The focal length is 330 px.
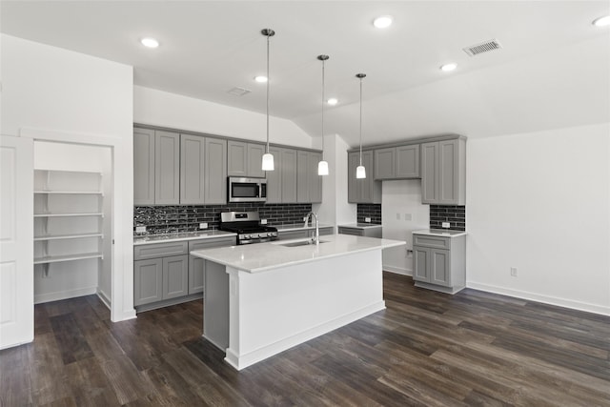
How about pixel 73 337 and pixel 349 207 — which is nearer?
pixel 73 337

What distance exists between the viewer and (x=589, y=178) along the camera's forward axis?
4.19 meters

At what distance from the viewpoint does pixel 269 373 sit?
277 cm

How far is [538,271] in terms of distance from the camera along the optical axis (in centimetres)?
462

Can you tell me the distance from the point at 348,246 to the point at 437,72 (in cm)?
238

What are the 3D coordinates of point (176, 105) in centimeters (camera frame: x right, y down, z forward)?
(-192, -147, 500)

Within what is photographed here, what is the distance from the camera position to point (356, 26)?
9.76ft

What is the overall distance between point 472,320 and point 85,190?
212 inches

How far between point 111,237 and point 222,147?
6.67 ft

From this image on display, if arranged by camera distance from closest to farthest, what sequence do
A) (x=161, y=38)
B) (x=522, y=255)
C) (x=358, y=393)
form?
(x=358, y=393)
(x=161, y=38)
(x=522, y=255)

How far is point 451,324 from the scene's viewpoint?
3814 mm

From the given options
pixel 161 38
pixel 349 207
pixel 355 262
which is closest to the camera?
pixel 161 38

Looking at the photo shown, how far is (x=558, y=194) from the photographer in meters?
4.43

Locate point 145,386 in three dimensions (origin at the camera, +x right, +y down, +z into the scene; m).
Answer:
(-1.23, 1.41, 2.57)

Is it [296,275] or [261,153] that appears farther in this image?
[261,153]

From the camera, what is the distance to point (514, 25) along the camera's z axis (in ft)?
9.54

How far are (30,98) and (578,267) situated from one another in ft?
21.6

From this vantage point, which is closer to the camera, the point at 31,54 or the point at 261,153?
the point at 31,54

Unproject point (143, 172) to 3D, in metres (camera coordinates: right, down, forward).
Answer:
(-2.12, -0.41, 4.39)

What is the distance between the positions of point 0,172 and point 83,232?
5.79 ft

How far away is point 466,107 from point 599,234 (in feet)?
7.45

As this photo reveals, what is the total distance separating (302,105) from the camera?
18.1 feet

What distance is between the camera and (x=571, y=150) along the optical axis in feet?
14.2
